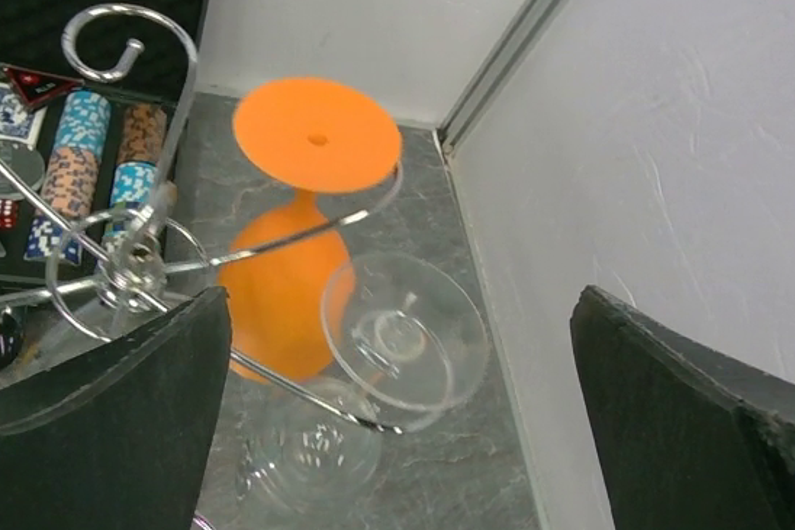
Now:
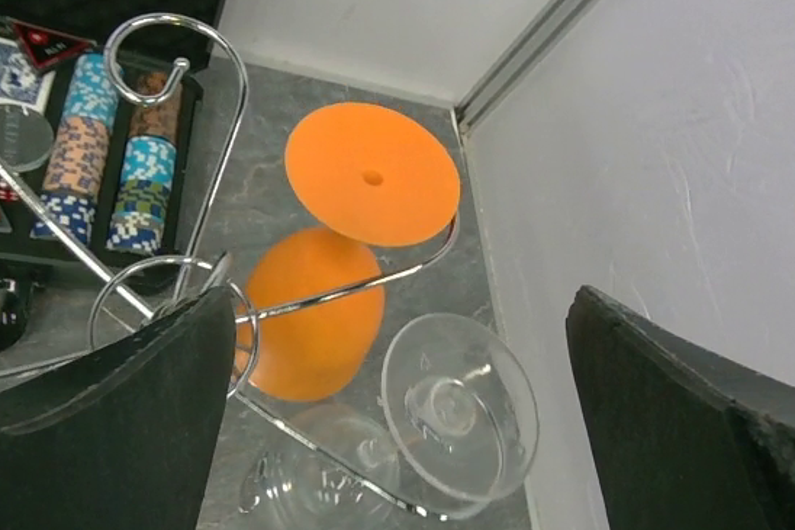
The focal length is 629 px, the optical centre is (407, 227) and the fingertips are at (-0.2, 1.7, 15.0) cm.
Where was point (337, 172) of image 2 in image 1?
[284, 136]
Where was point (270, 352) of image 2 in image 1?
[246, 332]
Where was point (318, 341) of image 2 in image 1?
[288, 315]
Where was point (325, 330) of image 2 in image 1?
[291, 297]
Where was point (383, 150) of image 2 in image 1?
[328, 116]
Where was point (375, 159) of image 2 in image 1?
[319, 124]
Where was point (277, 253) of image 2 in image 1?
[245, 233]
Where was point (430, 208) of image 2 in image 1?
[372, 160]
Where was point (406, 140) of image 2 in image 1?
[349, 106]
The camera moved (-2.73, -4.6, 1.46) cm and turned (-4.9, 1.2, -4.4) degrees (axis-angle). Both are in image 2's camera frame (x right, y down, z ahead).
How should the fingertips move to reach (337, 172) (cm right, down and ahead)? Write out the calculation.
Same point in image 1: (284, 136)
Lens distortion: small
Corrected for the turn = (284, 136) rotated by (4.9, -1.2, 4.4) degrees = (278, 70)
Disparity in y = 70 - 172 = -102 px
Pixels from centre = 70 - 227 = -157 px
Depth = (focal length · move down - pixels from centre · move ahead) / disparity = (629 · (-4.6) - (-157) · 1.46) / (-102) = (-2893.4 - (-229.22)) / (-102) = -2664.18 / (-102) = 26.1 cm
Right of the camera = (x - centre x) · depth / focal length = (337 - 407) · 26.1 / 629 = -2.9 cm
Down from the camera = (y - centre y) · depth / focal length = (172 - 227) · 26.1 / 629 = -2.3 cm
Offset = (right, down, depth) - fingertips = (-2.9, -2.3, 26.1) - (-0.2, 1.7, 15.0) = (-2.7, -4.0, 11.1) cm
Between the fingers? no
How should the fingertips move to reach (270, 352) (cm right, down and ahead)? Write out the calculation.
Same point in image 1: (246, 332)
Lens distortion: small
Corrected for the turn = (246, 332) rotated by (4.9, -1.2, 4.4) degrees = (228, 265)
Disparity in y = 265 - 352 = -87 px
Pixels from centre = 265 - 227 = 38 px
Depth = (focal length · move down - pixels from centre · move ahead) / disparity = (629 · (-4.6) - 38 · 1.46) / (-87) = (-2893.4 - 55.48) / (-87) = -2948.88 / (-87) = 33.9 cm
Right of the camera = (x - centre x) · depth / focal length = (270 - 407) · 33.9 / 629 = -7.4 cm
Down from the camera = (y - centre y) · depth / focal length = (352 - 227) · 33.9 / 629 = 6.7 cm
Offset = (right, down, depth) - fingertips = (-7.4, 6.7, 33.9) - (-0.2, 1.7, 15.0) = (-7.2, 5.0, 18.9) cm
Between the fingers? no
